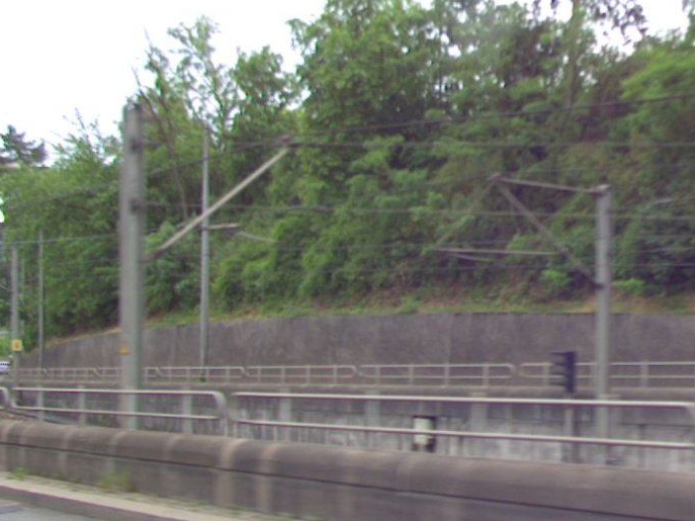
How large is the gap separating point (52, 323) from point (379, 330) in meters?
48.0

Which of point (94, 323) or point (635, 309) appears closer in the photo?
point (635, 309)

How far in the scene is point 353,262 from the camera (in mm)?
41927

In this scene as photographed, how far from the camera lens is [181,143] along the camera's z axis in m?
63.4

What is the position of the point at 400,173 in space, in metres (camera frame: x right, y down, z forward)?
(2.41, -3.71, 45.52)

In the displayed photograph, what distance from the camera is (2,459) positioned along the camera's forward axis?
44.3 feet

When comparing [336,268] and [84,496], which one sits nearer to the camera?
[84,496]

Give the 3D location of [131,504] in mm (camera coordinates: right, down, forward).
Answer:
(-2003, 2261, 10017)

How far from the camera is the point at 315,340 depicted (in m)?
39.8

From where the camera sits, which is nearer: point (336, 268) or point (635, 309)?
point (635, 309)

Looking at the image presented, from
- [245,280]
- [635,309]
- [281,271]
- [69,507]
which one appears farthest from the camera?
[245,280]

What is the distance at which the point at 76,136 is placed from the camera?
68.7 meters

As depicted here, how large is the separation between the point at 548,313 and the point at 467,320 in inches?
113

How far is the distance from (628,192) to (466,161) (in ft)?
26.8

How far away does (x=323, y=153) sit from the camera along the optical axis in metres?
44.2

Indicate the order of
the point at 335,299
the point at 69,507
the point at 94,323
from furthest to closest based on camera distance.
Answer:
the point at 94,323 → the point at 335,299 → the point at 69,507

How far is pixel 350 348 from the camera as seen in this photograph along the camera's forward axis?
123 feet

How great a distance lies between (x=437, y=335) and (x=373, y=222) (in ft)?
33.2

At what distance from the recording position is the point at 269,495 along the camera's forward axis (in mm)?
8728

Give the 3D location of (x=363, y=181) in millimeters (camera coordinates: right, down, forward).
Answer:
(745, -2918, 39804)

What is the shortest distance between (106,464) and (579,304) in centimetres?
2151

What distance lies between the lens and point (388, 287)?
3956 centimetres

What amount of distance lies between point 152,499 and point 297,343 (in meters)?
30.8
